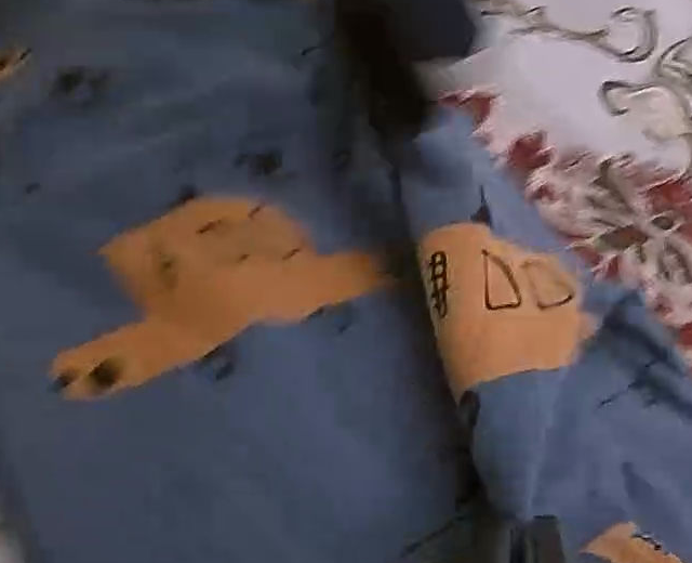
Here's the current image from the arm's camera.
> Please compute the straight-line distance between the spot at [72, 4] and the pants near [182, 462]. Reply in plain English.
That's roughly 6.2 inches.
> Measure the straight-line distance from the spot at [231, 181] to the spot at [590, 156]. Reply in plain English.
~5.7 inches
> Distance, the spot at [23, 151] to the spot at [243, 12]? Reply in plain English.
3.5 inches
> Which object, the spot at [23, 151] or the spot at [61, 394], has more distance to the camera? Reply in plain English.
The spot at [23, 151] is more distant.
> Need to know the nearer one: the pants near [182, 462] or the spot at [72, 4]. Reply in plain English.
The pants near [182, 462] is nearer.
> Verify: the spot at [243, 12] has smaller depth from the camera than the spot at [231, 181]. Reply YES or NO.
NO
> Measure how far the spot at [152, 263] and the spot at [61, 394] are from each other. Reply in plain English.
It comes to 1.6 inches.
